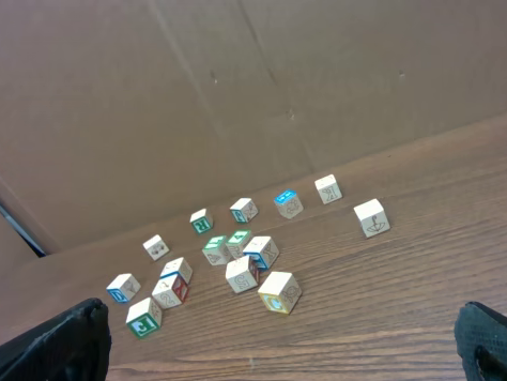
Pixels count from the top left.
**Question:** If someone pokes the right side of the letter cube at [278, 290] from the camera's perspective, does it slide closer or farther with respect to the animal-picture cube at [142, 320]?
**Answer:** closer

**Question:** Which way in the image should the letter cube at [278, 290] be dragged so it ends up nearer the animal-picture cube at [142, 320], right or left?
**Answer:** left

